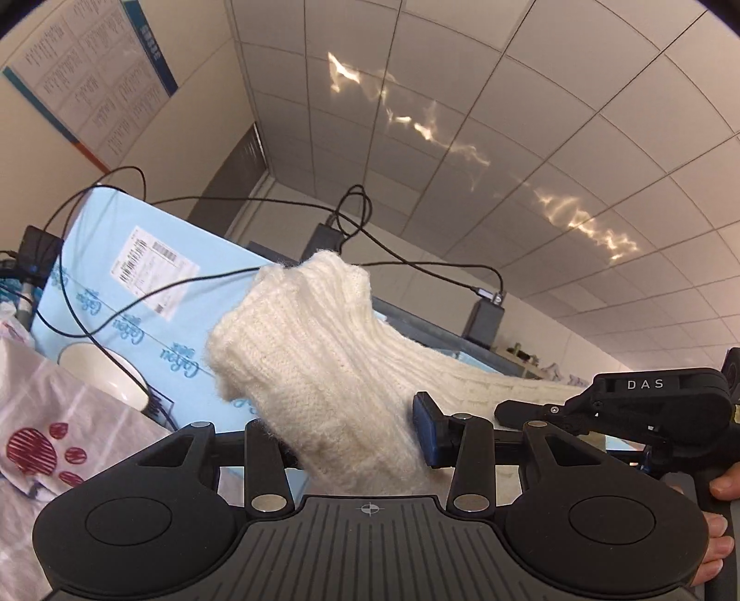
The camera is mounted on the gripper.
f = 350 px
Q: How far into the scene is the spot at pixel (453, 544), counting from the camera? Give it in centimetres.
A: 4.8 cm
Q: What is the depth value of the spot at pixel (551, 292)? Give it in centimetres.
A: 362.6 cm
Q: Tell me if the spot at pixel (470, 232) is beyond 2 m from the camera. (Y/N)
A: Y
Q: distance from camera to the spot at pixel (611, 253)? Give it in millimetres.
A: 2373 mm
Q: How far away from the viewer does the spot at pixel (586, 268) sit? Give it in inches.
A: 110.2 in
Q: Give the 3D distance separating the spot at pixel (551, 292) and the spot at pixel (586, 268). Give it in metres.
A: 0.847 m
